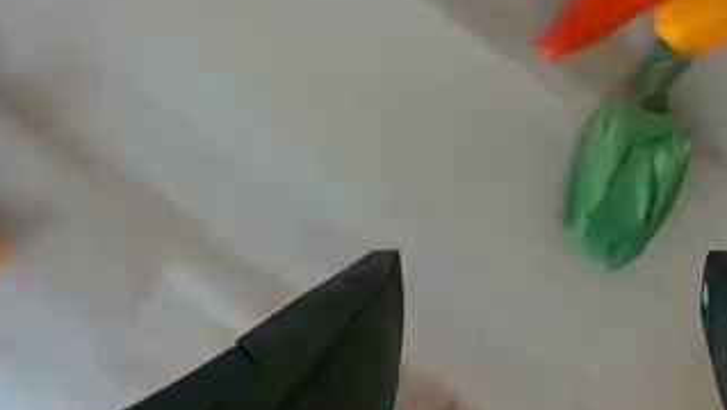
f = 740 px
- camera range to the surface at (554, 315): 18.5 cm.
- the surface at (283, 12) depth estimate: 18.6 cm.
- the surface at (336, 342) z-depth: 7.8 cm.
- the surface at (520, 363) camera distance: 19.0 cm.
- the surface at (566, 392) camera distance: 18.8 cm.
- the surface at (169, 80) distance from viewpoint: 19.8 cm.
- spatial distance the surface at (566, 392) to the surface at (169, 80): 13.0 cm.
